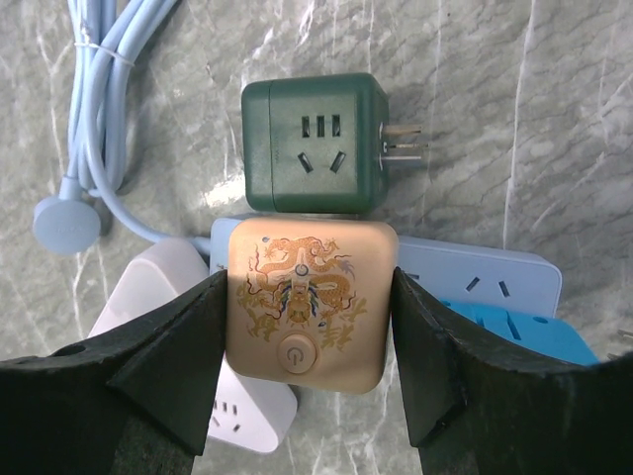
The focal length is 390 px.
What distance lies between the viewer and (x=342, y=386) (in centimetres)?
12.9

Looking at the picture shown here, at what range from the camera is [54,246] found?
24.6 centimetres

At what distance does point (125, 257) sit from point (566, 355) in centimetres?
25.9

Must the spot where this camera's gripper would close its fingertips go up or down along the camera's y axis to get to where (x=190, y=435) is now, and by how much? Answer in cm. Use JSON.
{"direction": "down", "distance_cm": 3.6}

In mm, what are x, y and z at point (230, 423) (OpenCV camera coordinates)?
(-54, 109, 225)

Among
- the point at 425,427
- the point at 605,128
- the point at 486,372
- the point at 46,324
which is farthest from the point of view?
the point at 46,324

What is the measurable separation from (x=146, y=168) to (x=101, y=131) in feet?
0.113

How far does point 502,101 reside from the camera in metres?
0.187

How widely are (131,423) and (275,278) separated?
6.3 centimetres

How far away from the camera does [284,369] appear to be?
131 millimetres

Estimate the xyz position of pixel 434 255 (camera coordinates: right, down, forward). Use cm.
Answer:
(5.3, 1.0, 18.6)

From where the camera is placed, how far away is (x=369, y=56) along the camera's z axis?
0.201 metres

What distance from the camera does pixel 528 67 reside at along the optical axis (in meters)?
0.182

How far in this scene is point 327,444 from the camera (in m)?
0.247

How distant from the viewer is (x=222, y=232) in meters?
0.210

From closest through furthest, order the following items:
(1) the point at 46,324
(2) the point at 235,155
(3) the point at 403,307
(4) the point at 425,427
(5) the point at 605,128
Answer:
(4) the point at 425,427 → (3) the point at 403,307 → (5) the point at 605,128 → (2) the point at 235,155 → (1) the point at 46,324

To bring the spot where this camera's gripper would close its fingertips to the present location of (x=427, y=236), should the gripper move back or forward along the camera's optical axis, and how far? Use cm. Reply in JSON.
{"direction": "forward", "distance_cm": 5.9}

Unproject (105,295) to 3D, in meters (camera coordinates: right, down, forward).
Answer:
(-0.157, 0.043, 0.277)

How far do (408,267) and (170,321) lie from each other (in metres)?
0.122

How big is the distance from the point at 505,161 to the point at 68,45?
27.6 cm

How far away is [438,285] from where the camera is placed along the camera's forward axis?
0.186 m

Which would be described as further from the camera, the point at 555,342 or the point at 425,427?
the point at 555,342

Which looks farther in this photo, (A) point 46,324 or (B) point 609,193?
(A) point 46,324

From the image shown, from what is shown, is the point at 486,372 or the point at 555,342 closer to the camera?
the point at 486,372

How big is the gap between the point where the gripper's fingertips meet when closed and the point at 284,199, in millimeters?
40

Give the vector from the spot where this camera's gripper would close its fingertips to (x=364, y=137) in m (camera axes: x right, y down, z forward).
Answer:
(0.021, -0.057, 0.004)

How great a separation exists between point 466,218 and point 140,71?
0.695 feet
